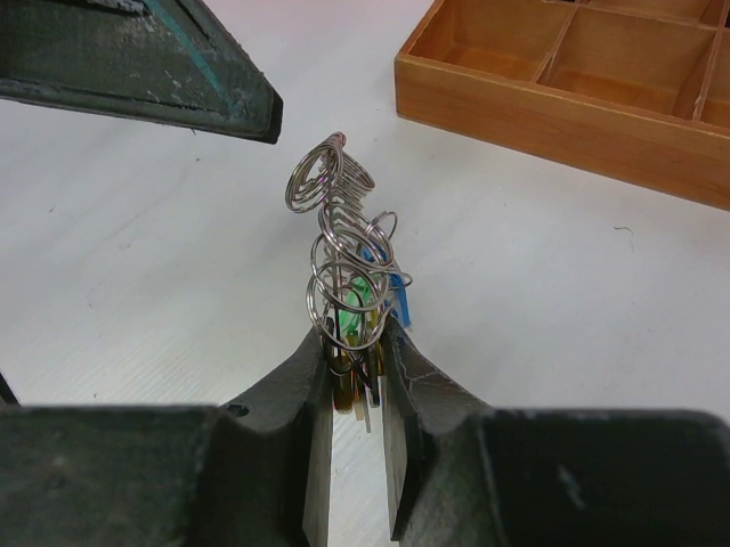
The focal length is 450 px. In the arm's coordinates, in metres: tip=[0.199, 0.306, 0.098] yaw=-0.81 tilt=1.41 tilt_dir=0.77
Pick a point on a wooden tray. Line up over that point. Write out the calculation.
Wooden tray: pixel (611, 88)
Where the gripper would land: (359, 325)
Error right in the picture ≈ 0.169 m
Error up in the picture ≈ 0.206 m
Picture right, in the arm's axes = (cos(yaw), sin(yaw)) = (cos(-0.81), sin(-0.81)) = (0.689, -0.724)
Picture up, in the arm's axes = (-sin(yaw), cos(yaw)) = (0.724, 0.689)
Move = error right * picture right + error up * picture up = 0.169 * (0.689, -0.724) + 0.206 * (0.724, 0.689) = (0.266, 0.020) m
New position = tip + move = (0.199, 0.306) + (0.266, 0.020) = (0.465, 0.326) m
Length of the move = sqrt(0.266^2 + 0.020^2) = 0.267 m
Lined up before the move (within 0.02 m)? 0.267 >= 0.02, so no
